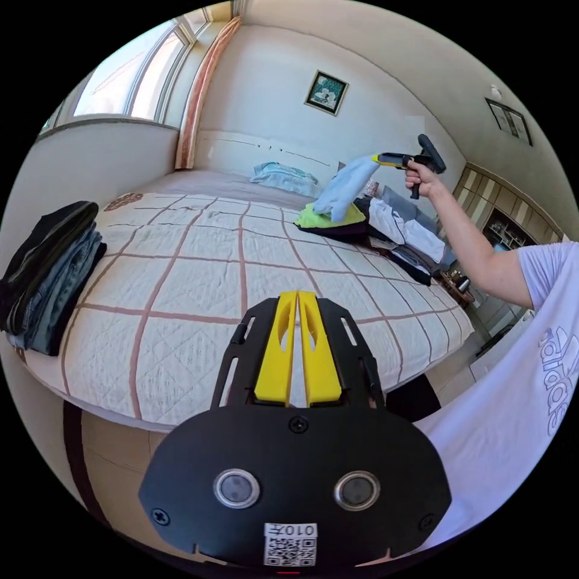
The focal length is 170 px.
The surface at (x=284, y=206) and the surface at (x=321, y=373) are 1237 millimetres apart.
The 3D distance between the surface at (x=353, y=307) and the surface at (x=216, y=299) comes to 369 millimetres.
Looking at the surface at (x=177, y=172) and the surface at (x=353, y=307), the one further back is the surface at (x=177, y=172).
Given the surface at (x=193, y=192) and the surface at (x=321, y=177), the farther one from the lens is the surface at (x=321, y=177).
